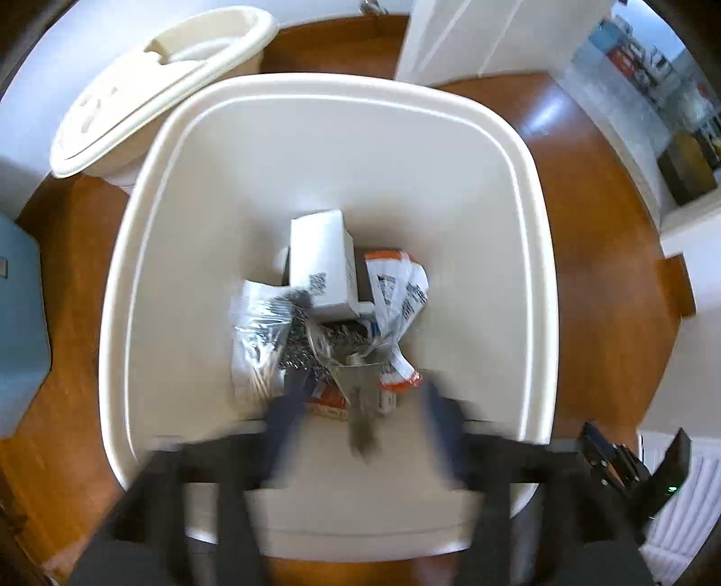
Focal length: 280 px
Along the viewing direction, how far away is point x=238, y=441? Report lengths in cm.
7.0 centimeters

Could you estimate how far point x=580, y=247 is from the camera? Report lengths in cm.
42.0 centimeters

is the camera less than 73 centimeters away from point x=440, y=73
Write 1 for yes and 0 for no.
1

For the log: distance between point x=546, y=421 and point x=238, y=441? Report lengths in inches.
5.7 inches

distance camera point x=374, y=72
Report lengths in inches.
18.8 inches

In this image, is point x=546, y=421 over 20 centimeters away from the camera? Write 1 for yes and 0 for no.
0

